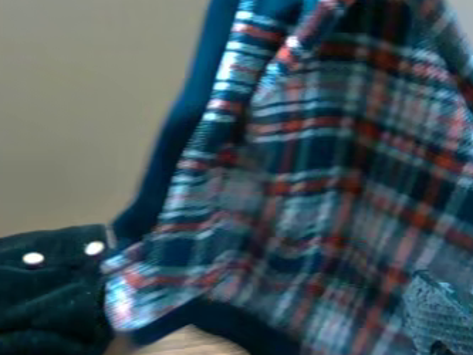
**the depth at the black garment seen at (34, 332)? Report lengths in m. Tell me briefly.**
Roughly 0.451 meters.

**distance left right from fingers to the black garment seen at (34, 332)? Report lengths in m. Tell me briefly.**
Just about 0.148 meters left.

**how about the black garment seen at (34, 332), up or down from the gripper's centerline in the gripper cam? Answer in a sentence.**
Head down to aim at the black garment seen at (34, 332).

